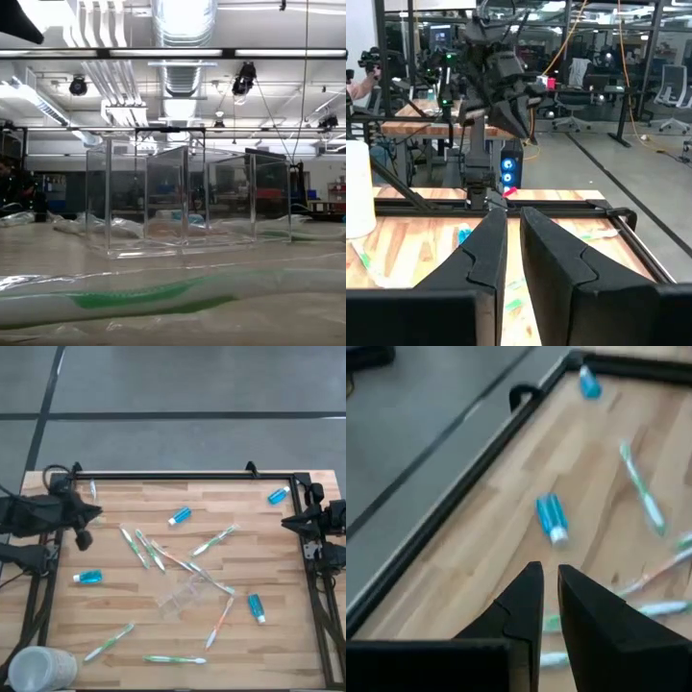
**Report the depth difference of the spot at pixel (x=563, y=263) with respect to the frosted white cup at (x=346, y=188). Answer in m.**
Roughly -0.579m.

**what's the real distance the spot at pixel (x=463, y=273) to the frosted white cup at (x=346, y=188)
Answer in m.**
Roughly 0.693m.

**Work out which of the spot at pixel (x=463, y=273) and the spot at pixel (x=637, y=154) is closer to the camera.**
The spot at pixel (x=463, y=273).

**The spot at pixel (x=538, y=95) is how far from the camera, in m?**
Roughly 0.591m.

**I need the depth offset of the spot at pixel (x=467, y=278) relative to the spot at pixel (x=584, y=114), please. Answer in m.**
Roughly -4.793m.

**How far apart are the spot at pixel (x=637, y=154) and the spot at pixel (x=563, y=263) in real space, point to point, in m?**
Roughly 4.200m.

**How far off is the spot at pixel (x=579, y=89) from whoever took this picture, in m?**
Roughly 4.085m.

